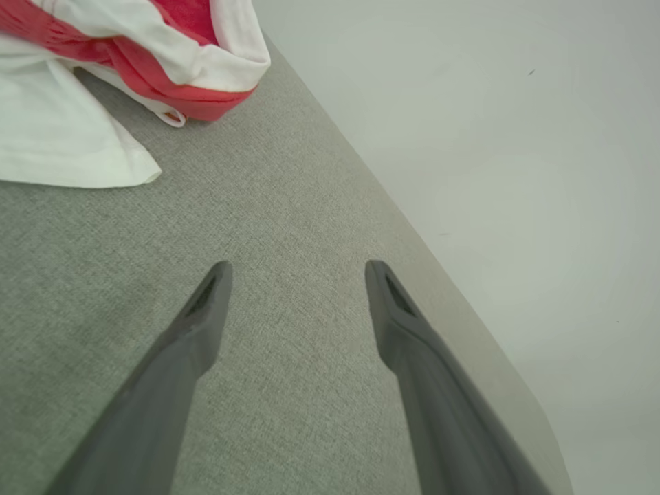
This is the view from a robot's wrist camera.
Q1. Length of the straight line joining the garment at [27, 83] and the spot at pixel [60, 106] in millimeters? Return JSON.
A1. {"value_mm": 13}

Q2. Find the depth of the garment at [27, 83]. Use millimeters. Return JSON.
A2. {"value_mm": 109}

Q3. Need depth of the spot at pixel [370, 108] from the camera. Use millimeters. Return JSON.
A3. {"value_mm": 557}

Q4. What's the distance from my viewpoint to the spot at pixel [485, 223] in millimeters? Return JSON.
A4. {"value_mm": 648}

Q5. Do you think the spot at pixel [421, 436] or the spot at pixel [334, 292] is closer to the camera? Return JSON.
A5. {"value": "spot at pixel [421, 436]"}

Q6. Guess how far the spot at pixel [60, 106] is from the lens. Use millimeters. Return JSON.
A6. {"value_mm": 116}

